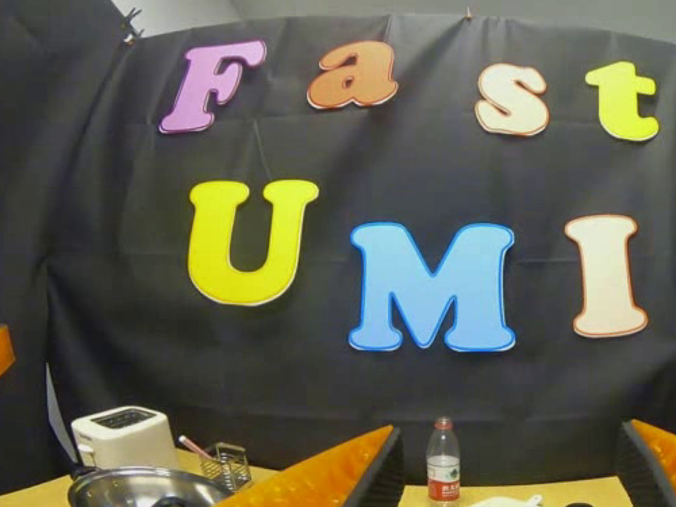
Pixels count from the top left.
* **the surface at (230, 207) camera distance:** 1022 mm
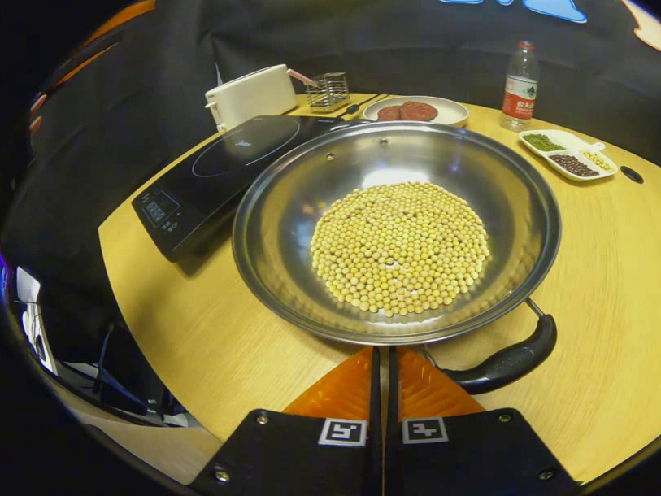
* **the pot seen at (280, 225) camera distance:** 235 mm
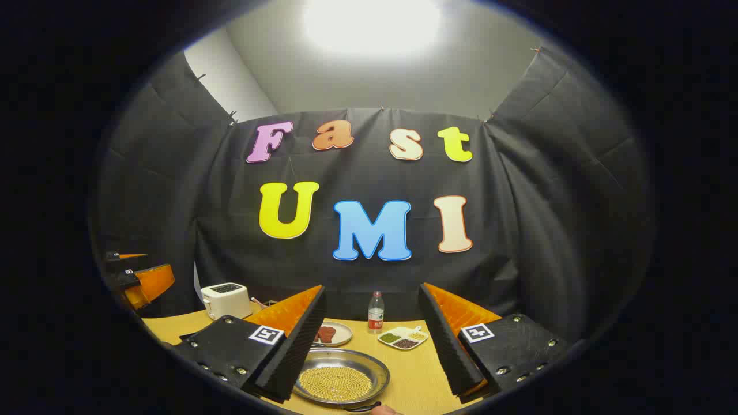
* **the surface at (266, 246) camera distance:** 799 mm
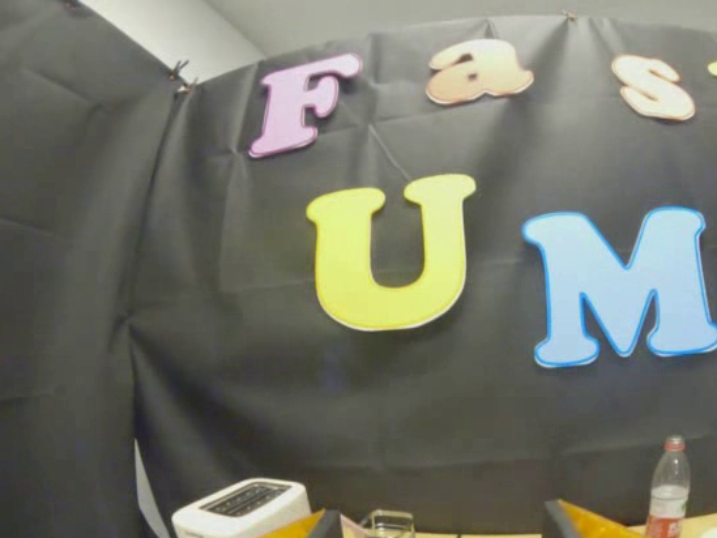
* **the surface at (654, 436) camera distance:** 545 mm
